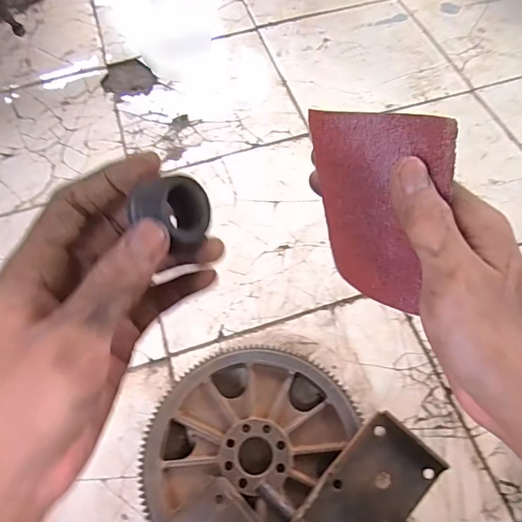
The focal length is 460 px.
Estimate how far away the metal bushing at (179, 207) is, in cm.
19.5
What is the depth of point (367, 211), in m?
0.222
